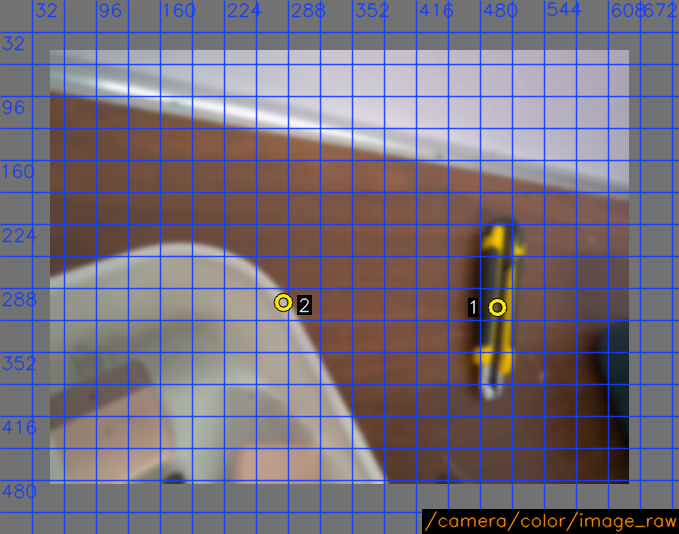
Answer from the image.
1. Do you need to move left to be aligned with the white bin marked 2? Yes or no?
yes
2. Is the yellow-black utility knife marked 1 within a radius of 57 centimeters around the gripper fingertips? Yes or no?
yes
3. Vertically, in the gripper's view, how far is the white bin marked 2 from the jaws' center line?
2.0 centimeters up
